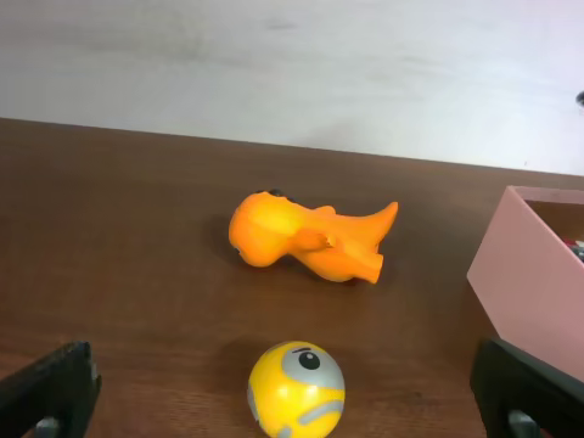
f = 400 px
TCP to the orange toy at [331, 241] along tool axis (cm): 20.9
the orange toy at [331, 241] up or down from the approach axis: down
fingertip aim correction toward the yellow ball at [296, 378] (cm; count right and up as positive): (0.5, -10.4)
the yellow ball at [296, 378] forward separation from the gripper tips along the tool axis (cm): 8.8
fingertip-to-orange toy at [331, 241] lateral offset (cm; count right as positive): 3.4
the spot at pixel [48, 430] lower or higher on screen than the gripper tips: lower
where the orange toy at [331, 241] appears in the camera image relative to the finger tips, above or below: above
